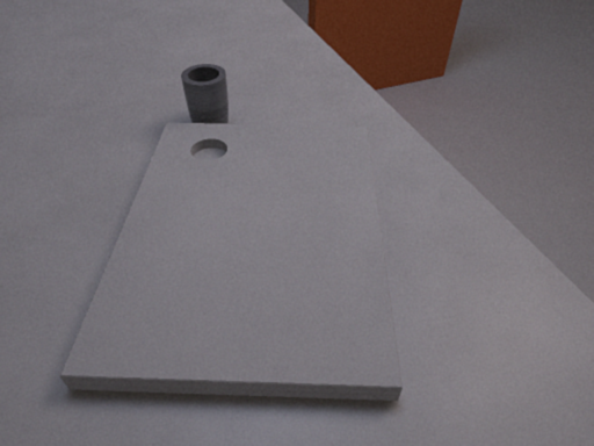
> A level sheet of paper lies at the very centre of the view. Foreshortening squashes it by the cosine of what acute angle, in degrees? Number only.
45
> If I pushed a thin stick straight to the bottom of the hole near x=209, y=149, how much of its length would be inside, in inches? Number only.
0.3
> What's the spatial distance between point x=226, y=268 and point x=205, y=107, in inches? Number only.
5.9
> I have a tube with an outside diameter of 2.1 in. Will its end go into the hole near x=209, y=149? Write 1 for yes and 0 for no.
0
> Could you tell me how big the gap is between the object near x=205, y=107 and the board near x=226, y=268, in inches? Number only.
0.3
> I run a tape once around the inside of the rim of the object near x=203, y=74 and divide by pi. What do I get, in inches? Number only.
0.9
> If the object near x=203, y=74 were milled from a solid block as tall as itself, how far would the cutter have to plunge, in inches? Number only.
1.5
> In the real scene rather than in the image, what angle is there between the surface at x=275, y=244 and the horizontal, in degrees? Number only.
0
